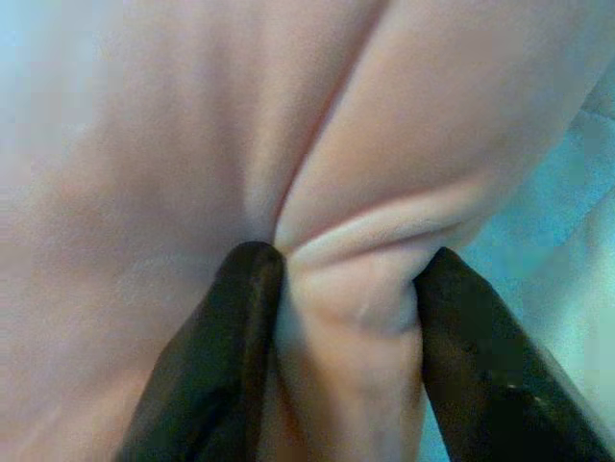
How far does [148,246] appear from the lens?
0.274 feet

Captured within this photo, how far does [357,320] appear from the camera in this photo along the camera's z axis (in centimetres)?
7.6

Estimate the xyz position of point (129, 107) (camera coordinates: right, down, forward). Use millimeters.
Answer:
(-33, -22, 71)

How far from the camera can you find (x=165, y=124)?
7.4 cm

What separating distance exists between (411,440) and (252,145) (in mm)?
71

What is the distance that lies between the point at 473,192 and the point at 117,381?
0.084 meters

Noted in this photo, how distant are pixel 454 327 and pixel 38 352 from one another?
84 millimetres

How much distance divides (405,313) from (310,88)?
4.7 cm

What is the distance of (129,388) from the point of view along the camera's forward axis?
0.082 m

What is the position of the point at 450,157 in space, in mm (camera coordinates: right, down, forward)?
(26, -12, 70)

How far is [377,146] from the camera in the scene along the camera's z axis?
70mm

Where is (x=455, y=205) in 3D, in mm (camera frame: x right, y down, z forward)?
(29, -4, 76)

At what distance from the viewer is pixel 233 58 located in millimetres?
70

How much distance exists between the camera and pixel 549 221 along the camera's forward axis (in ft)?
0.471

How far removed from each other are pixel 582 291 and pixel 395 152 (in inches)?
4.41

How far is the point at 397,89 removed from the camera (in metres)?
0.066

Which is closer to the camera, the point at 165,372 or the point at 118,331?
the point at 165,372

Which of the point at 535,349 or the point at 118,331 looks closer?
the point at 535,349

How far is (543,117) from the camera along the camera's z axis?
0.072m

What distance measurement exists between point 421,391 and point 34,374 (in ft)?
0.268
